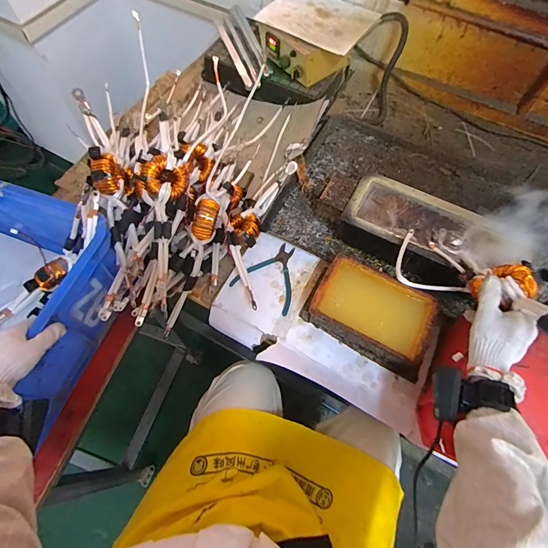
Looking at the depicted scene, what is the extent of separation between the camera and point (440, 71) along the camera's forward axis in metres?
0.919

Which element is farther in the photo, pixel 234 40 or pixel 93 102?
pixel 93 102

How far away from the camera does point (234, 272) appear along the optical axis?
0.691 metres

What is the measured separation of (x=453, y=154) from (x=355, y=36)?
368 millimetres

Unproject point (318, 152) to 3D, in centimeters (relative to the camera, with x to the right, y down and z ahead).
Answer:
(10.9, -29.4, 83.7)

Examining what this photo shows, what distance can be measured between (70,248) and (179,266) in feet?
0.693

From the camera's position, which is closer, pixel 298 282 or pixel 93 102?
pixel 298 282

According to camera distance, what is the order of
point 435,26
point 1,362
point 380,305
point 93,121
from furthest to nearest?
point 435,26
point 93,121
point 380,305
point 1,362

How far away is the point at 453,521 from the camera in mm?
364

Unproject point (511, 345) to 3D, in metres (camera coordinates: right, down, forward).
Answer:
(0.321, 0.096, 0.468)

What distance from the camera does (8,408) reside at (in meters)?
0.435

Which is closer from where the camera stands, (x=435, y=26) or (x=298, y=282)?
(x=298, y=282)

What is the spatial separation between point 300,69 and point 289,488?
2.963 ft

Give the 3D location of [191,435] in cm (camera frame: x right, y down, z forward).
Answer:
(-14.7, 28.7, 61.6)

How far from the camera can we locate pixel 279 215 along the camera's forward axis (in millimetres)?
756

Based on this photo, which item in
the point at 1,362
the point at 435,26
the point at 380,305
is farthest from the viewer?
the point at 435,26

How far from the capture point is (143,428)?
3.482ft

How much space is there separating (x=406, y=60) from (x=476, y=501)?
1.013 meters

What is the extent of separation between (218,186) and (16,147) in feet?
5.049

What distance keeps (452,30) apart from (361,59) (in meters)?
0.234

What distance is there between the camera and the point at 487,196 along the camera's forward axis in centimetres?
78.5

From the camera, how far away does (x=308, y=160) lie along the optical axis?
0.826 m

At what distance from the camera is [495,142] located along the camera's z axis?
0.891m
